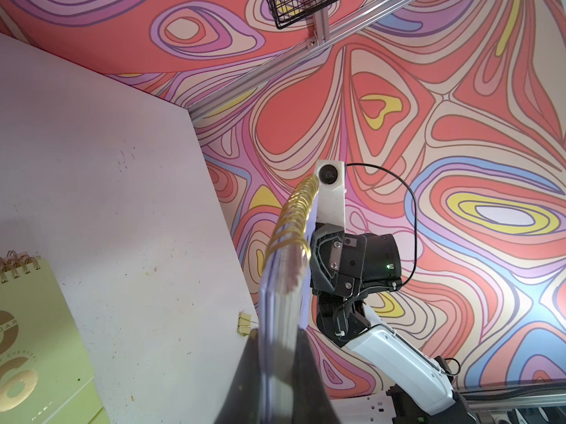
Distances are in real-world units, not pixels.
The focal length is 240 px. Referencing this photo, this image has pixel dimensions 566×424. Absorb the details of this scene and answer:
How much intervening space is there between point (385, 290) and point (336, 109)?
1.655ft

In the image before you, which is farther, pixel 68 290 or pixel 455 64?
pixel 455 64

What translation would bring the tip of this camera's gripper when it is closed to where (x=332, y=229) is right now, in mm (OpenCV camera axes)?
(59, -32, 170)

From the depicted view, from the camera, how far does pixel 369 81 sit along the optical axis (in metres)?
0.655

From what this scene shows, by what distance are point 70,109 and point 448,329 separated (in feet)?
3.240

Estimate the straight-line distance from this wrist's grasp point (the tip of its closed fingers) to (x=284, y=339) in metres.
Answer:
0.030

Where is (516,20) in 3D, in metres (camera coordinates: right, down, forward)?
(0.532, -0.412, 0.567)

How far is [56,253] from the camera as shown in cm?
30.0

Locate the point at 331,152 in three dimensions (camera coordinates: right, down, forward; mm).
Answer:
(140, -163, 700)

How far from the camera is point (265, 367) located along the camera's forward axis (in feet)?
0.232

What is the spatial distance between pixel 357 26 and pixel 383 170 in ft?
1.197

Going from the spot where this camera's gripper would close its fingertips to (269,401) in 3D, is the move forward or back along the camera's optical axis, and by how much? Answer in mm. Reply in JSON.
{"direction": "back", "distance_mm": 25}

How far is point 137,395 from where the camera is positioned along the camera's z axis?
0.349 meters

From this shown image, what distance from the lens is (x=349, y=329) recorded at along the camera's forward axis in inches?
14.46

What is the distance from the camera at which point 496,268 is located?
2.100 ft

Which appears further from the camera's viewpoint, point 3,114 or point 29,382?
point 3,114

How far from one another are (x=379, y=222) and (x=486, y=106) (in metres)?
0.360

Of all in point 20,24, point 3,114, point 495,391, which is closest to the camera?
point 3,114

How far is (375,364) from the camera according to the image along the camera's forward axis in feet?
1.286

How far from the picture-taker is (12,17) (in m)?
0.317

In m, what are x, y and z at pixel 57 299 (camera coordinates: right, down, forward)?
(-0.243, 0.089, 0.243)

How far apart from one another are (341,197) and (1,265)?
36.0 cm

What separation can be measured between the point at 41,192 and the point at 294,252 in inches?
15.79

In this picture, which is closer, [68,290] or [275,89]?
[68,290]

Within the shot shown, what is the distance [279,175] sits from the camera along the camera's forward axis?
0.743 meters

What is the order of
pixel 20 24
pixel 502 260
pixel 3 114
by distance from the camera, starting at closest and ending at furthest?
pixel 3 114 < pixel 20 24 < pixel 502 260

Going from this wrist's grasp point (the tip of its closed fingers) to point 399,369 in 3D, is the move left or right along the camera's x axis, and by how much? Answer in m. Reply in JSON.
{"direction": "right", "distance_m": 0.189}
